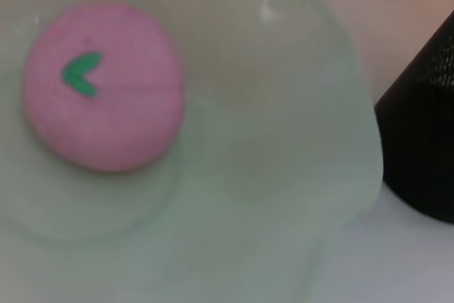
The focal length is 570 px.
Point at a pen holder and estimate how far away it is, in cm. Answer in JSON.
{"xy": [439, 144], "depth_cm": 23.5}
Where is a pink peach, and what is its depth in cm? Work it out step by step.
Location: (104, 82)
Opposite edges: (102, 4), (102, 170)
Apparent size = 170 − 4 = 166 px
Actual size ≈ 6.5 cm
Distance from the camera = focal length × actual size ÷ apparent size = 570 × 6.5 ÷ 166 = 22.3 cm
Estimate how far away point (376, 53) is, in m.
0.312
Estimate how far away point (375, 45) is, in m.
0.314
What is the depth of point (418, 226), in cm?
26.3
